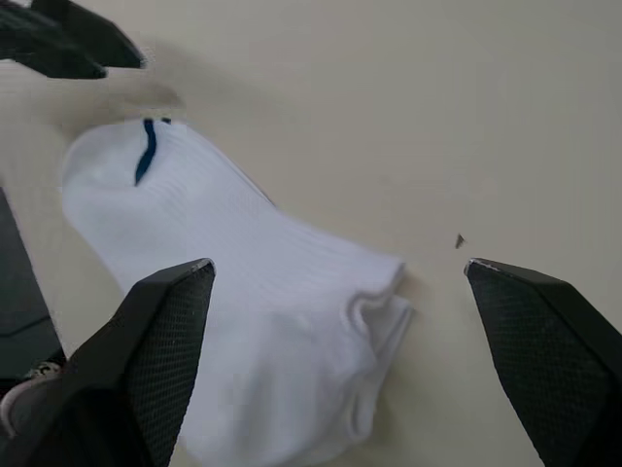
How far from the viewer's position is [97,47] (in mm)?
232

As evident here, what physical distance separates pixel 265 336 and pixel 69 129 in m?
0.229

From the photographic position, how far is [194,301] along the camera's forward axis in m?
0.088

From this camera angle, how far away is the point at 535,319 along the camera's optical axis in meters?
0.073

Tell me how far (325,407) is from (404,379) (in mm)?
28

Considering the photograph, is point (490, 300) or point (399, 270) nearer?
point (490, 300)

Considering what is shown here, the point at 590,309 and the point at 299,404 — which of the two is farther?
the point at 299,404

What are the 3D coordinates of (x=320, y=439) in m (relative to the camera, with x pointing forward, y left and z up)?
(0.121, -0.003, -0.066)

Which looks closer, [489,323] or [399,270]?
[489,323]

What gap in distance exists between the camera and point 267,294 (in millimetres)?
155

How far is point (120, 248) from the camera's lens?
0.195m

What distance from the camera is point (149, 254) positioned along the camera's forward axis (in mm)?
188

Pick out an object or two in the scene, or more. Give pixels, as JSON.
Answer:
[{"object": "cloth", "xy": [244, 293]}]

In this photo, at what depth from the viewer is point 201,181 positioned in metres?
0.206

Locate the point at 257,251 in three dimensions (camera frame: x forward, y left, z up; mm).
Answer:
(172, 24, -9)

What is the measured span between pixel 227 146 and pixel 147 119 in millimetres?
71

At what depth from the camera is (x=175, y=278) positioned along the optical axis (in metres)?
0.080
